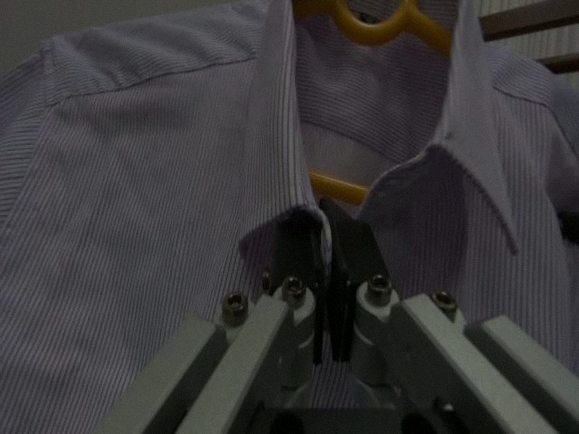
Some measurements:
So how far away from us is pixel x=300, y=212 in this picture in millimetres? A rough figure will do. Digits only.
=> 126
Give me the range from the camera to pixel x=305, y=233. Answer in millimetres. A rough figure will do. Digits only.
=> 123
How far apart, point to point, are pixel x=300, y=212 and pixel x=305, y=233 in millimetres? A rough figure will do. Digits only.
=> 8
